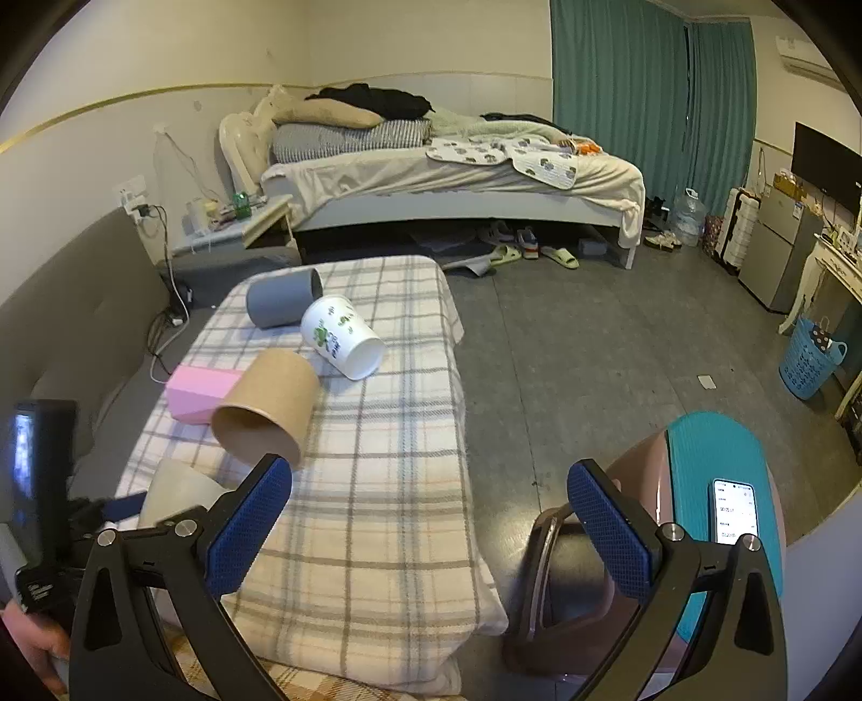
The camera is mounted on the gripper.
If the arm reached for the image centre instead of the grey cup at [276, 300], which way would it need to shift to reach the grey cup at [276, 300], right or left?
left

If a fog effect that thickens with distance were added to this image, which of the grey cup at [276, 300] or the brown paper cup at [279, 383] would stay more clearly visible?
the brown paper cup

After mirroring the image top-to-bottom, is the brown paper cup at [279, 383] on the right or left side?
left

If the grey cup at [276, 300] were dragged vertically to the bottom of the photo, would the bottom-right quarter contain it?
no

